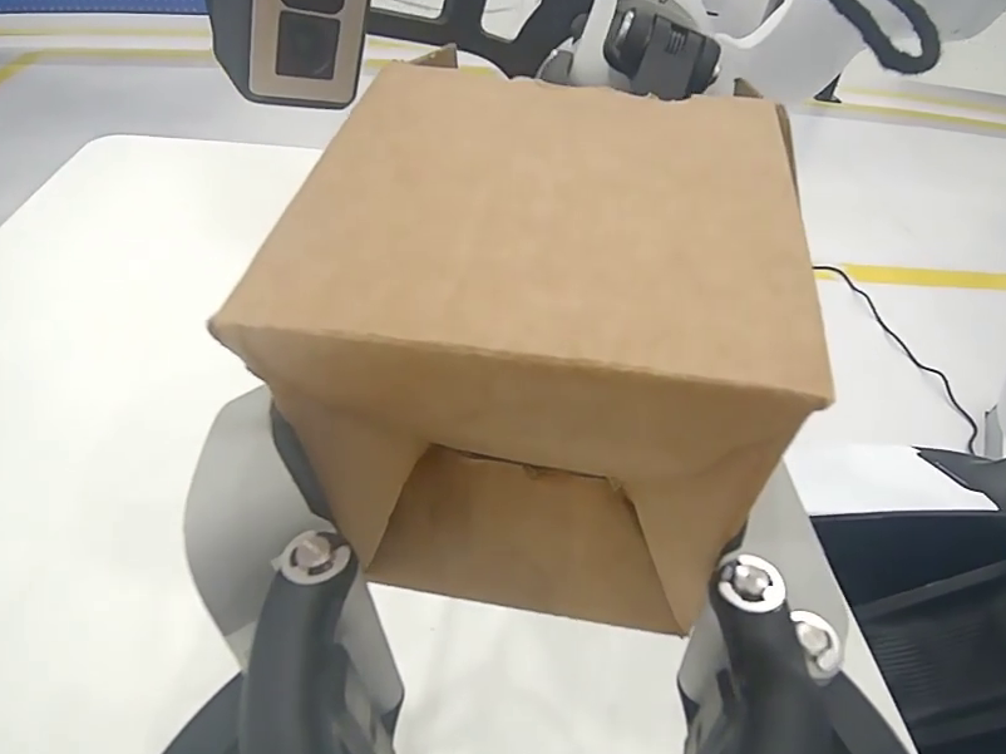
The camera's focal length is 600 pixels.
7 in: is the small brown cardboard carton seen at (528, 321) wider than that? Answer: nope
